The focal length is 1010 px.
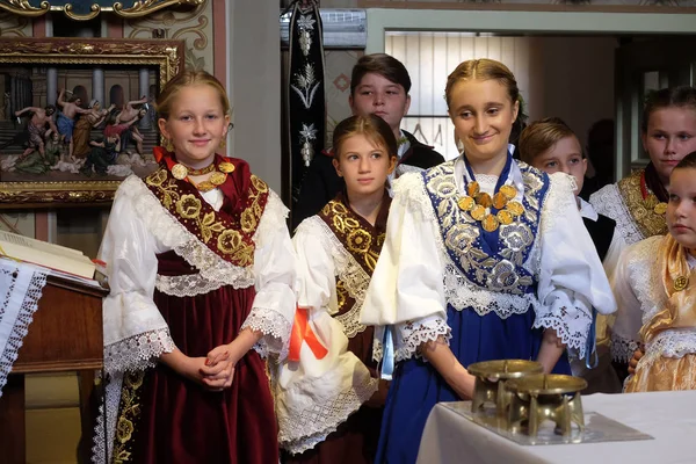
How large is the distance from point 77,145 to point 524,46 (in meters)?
5.88

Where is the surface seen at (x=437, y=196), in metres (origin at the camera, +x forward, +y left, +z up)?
(2.89, -0.26, 0.10)

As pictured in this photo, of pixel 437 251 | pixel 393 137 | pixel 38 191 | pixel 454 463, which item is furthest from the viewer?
pixel 38 191

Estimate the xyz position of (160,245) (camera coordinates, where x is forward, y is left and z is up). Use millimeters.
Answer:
(3111, 577, -41)

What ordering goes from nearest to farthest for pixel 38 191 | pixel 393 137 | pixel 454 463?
pixel 454 463, pixel 393 137, pixel 38 191

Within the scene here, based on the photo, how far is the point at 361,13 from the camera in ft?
18.4

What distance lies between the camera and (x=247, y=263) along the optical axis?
10.4 ft

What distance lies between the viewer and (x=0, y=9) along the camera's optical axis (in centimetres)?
418

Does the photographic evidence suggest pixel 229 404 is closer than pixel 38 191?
Yes

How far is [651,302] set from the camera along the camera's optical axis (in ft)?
10.0

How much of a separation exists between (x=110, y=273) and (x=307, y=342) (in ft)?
2.19

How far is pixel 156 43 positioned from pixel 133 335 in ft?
5.55

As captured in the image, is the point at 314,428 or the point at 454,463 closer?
the point at 454,463

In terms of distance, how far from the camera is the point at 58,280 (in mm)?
2504

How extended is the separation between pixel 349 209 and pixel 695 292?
3.76 ft

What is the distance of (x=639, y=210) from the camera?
11.7 feet

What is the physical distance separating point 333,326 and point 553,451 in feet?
5.62

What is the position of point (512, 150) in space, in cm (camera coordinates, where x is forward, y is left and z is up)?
(299, -49, 24)

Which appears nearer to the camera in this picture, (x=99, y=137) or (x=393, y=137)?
(x=393, y=137)

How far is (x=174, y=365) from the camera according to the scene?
3023 mm

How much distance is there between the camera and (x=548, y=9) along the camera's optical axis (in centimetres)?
591

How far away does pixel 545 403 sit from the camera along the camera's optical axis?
5.72ft

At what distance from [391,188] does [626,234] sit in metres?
0.85
